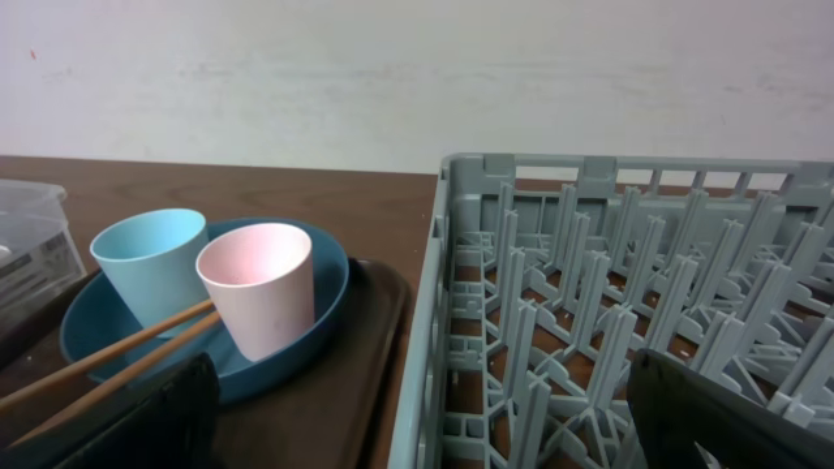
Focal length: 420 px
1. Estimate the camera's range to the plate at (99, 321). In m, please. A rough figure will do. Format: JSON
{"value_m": 0.31}
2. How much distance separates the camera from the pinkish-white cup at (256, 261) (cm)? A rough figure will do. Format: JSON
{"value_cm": 31}
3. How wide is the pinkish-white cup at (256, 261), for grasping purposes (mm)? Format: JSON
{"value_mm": 65}
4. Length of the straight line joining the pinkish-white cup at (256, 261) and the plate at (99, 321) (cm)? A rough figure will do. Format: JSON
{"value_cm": 12}
